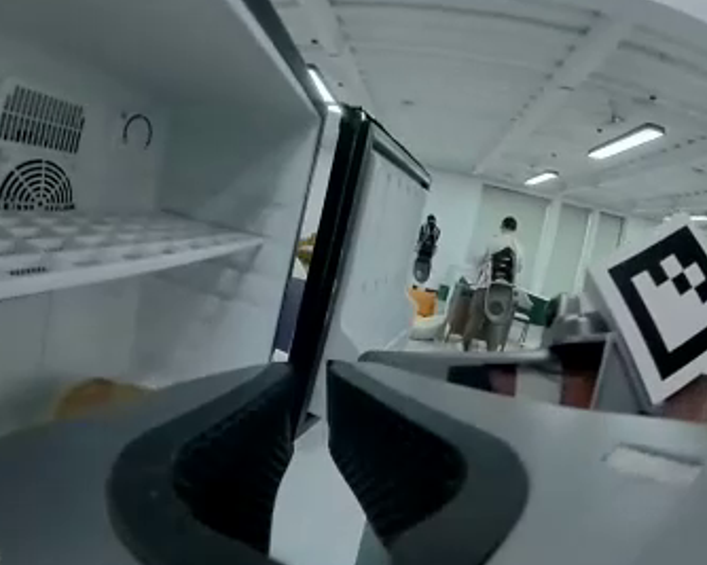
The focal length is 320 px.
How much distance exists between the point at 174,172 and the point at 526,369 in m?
0.409

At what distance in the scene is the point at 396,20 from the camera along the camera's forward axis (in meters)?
1.892

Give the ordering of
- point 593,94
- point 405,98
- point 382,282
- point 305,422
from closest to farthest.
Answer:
point 305,422
point 382,282
point 593,94
point 405,98

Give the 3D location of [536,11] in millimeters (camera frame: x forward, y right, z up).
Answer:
(1450, 1248, 1616)

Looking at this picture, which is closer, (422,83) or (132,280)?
(132,280)

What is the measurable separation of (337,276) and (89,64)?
34.4cm

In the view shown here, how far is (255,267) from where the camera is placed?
0.368 m

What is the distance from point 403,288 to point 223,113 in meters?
0.499

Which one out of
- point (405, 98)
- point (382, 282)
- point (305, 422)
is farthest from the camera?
point (405, 98)

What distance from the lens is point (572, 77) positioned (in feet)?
6.144

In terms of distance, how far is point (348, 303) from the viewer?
428mm

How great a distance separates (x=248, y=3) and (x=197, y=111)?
0.818 feet

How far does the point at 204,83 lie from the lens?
232 mm

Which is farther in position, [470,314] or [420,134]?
[420,134]

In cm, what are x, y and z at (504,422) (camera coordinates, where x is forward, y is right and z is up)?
(6.7, 3.3, -3.1)

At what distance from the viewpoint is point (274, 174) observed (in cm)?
34.2

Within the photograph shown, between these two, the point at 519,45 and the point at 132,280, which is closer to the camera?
the point at 132,280

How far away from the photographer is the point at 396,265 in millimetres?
633

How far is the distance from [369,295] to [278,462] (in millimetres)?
453

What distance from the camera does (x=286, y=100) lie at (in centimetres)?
26.3

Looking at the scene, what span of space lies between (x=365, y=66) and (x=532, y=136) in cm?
237.4

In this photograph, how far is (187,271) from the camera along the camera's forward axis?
374 millimetres

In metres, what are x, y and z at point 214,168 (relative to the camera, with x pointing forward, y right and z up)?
(0.345, -0.168, 0.135)
